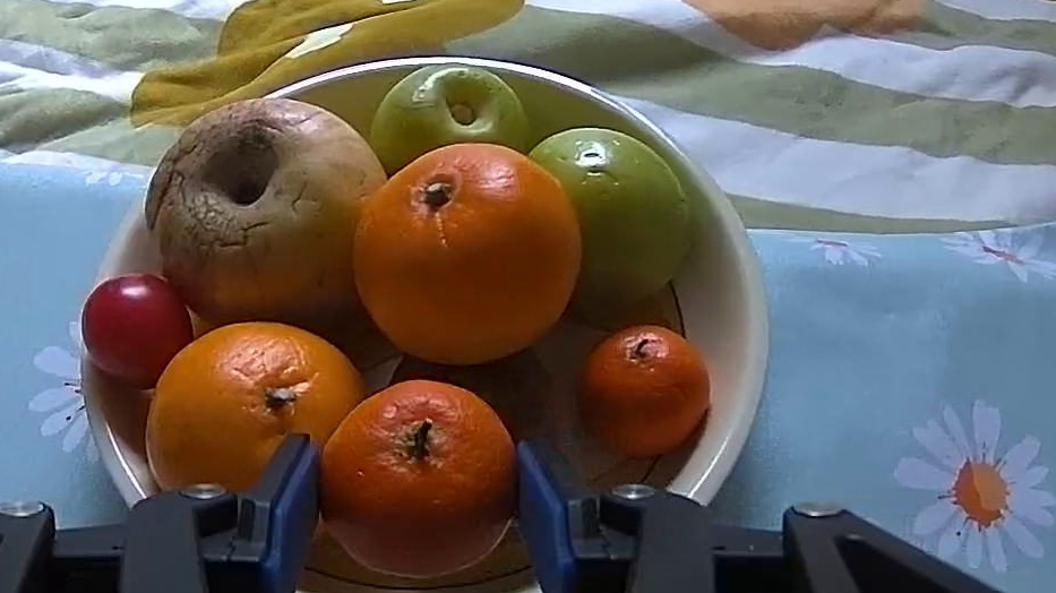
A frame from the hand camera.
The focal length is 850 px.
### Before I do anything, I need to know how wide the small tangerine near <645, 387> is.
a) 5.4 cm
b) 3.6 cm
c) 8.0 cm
b)

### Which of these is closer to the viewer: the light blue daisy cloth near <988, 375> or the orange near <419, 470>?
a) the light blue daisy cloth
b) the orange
b)

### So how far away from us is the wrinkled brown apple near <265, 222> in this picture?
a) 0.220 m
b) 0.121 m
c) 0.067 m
a)

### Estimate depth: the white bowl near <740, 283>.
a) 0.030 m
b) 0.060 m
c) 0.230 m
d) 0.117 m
c)

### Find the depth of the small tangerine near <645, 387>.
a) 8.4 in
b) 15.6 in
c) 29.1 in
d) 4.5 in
a)

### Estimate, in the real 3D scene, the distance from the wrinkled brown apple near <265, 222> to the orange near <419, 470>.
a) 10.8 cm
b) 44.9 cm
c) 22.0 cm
a)

